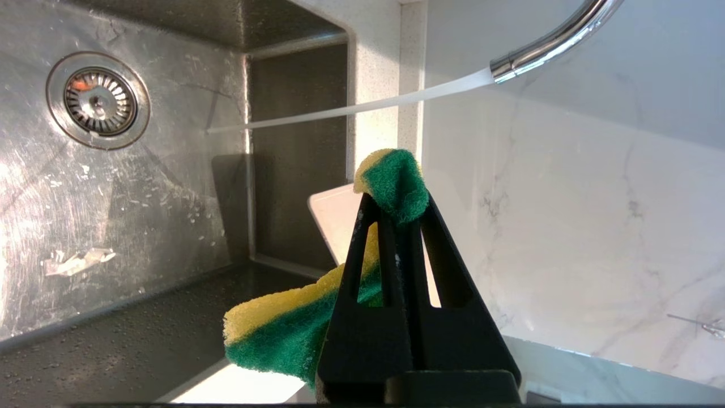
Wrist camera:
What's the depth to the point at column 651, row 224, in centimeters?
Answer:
I'd estimate 55.6 cm.
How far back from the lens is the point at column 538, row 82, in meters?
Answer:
Estimated at 0.604 m.
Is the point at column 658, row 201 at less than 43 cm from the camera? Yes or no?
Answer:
No
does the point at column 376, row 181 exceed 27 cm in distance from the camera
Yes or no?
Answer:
No
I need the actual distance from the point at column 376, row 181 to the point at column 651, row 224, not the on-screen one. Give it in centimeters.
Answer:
Roughly 61.1 cm.
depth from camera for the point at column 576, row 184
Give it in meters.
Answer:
I'd estimate 0.603 m.
